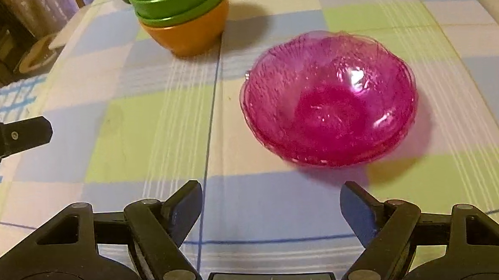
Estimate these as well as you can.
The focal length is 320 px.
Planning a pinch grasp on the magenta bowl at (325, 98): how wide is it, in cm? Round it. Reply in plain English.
Side to side, the width of the magenta bowl at (325, 98) is about 18 centimetres.
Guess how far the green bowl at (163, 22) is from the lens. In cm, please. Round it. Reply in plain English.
The green bowl at (163, 22) sits 41 centimetres from the camera.
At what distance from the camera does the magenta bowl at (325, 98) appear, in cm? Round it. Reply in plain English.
From where the picture was taken, the magenta bowl at (325, 98) is about 36 centimetres away.
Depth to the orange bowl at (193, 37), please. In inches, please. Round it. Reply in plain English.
In camera coordinates, the orange bowl at (193, 37) has a depth of 18 inches.
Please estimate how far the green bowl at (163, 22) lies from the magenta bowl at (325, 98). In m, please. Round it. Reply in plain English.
Between the green bowl at (163, 22) and the magenta bowl at (325, 98), the distance is 0.24 metres.
